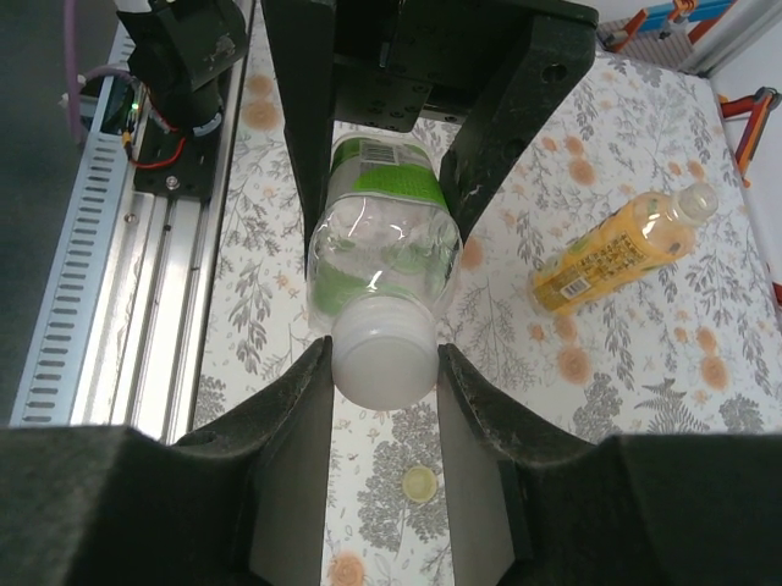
With scissors working up from the picture's bottom, which of the pale yellow-green cap at (419, 485) or the white cap at (383, 366) do they reach first?
the pale yellow-green cap
An arrow drawn on the photo from the yellow bottle at (617, 250) to the white cap at (383, 366) points which way horizontally, left or right?
left
If this photo were flipped left-to-right, would the yellow bottle at (617, 250) appear to the left or right of the pale yellow-green cap at (419, 485)?
left
A rope from the camera is just long enough to reach the white cap at (383, 366). Would it reach the pale yellow-green cap at (419, 485) too?
no
Should the photographer's focus distance for the white cap at (383, 366) be set farther or nearer compared with that for the yellow bottle at (617, 250)?
nearer
After mirroring the image top-to-bottom, which would appear higher, the white cap at (383, 366) or the yellow bottle at (617, 250)?
the white cap
